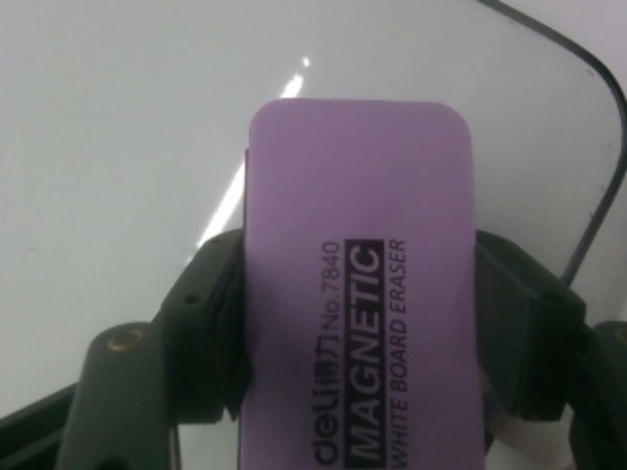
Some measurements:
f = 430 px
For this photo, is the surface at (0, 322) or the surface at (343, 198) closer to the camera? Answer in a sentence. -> Weighing the surface at (0, 322) against the surface at (343, 198) for camera distance, the nearer is the surface at (343, 198).
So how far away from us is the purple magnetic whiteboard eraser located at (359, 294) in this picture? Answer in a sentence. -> In this image, the depth of the purple magnetic whiteboard eraser located at (359, 294) is roughly 3.2 inches.
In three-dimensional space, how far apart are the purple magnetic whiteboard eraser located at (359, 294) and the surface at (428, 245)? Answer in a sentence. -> The purple magnetic whiteboard eraser located at (359, 294) and the surface at (428, 245) are 0.6 inches apart.
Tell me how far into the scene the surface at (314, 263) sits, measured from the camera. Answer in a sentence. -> The photo places the surface at (314, 263) at a depth of 3.2 inches.
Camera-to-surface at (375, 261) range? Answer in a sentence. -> The camera sees the surface at (375, 261) at a depth of 3.2 inches.
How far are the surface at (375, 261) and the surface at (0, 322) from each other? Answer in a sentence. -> In the real scene, the surface at (375, 261) and the surface at (0, 322) are separated by 6.4 inches, point to point.
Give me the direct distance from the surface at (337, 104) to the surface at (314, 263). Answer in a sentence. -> The direct distance between the surface at (337, 104) and the surface at (314, 263) works out to 1.3 inches.
